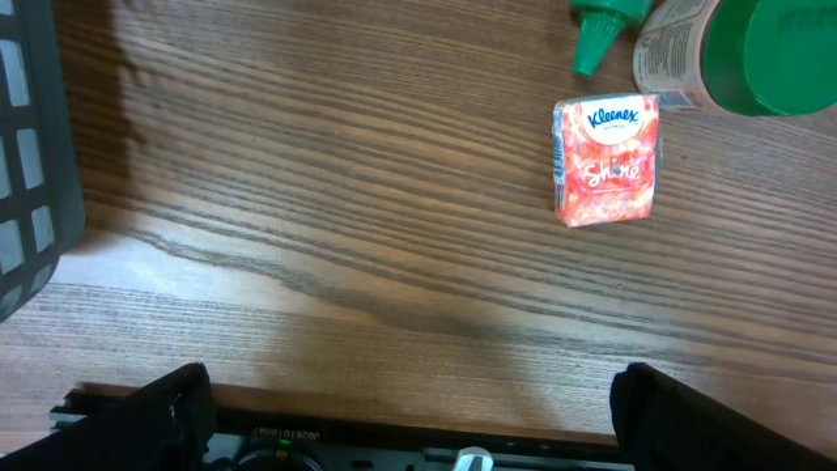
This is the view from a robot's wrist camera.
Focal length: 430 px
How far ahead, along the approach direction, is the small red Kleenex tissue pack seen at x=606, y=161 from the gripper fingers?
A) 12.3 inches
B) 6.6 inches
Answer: B) 6.6 inches
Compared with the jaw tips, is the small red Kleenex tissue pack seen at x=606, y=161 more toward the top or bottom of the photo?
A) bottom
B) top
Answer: B) top
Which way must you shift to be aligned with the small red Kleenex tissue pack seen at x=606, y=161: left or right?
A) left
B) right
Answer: B) right
